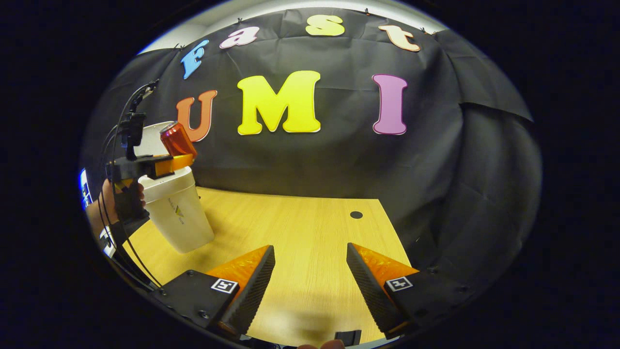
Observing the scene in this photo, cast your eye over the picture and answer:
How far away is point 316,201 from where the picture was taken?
28.08 inches

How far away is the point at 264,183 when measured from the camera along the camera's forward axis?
2.304 feet

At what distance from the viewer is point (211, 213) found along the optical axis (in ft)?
1.909

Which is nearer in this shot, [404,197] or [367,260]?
[367,260]

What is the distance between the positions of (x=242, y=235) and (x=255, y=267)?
0.450 metres

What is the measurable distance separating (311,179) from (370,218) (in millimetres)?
317

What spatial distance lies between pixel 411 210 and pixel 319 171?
0.535 metres

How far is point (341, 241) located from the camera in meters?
0.469

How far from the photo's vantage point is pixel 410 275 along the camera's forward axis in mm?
65

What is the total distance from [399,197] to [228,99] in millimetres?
941

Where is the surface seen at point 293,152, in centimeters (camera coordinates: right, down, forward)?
(-6.7, -12.2, 61.1)

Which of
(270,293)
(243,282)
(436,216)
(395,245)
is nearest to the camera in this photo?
(243,282)

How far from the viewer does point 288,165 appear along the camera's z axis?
0.641m

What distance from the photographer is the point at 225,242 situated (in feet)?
1.417

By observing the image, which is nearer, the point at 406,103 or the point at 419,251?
the point at 406,103

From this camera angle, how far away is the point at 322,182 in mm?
675

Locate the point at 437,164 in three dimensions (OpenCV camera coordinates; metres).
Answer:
(0.595, -0.080, 0.543)

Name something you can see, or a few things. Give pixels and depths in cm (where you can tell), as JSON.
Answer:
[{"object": "can", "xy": [177, 139]}, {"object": "wooden table", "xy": [300, 242], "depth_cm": 46.6}, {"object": "cable", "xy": [116, 145]}, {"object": "bin", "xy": [177, 213]}]
